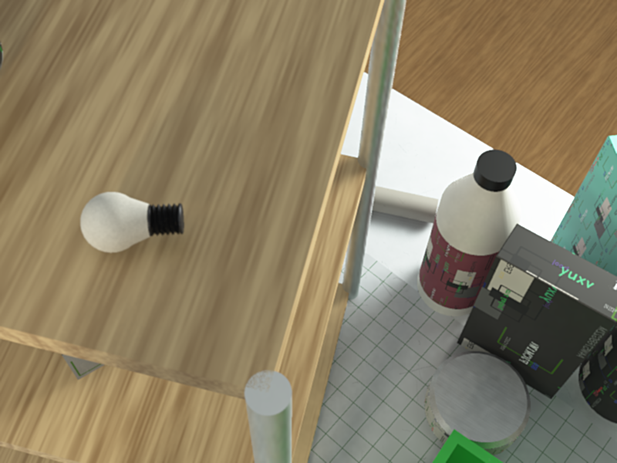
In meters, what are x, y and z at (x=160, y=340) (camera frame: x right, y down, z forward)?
(-0.052, 0.038, 0.274)

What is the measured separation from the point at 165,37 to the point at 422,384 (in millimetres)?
440

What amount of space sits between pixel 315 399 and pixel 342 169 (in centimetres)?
22.0

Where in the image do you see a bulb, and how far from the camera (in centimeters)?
[126, 221], 27.8 centimeters

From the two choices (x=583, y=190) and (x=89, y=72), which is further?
(x=583, y=190)

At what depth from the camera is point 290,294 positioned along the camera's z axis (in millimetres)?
285

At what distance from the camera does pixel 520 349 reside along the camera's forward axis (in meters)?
0.654

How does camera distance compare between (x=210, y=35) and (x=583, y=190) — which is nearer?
(x=210, y=35)

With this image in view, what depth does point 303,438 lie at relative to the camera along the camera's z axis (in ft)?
2.135

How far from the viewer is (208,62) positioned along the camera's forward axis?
343mm

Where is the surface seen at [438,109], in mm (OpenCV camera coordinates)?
(317, -297, 1906)

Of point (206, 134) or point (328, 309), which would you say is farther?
point (328, 309)

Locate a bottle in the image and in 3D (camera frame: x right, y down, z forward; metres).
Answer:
(469, 234), at (0.126, 0.002, 0.611)

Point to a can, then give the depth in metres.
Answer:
(478,400), 0.648 metres

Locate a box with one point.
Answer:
[541, 310]

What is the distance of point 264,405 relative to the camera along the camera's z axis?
26.3 centimetres

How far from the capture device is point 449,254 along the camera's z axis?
2.114 feet

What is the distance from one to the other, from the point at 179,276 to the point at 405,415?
43.5 centimetres

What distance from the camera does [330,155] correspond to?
318 millimetres

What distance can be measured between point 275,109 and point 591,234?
1.436 feet

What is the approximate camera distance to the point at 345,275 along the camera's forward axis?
69.9 centimetres
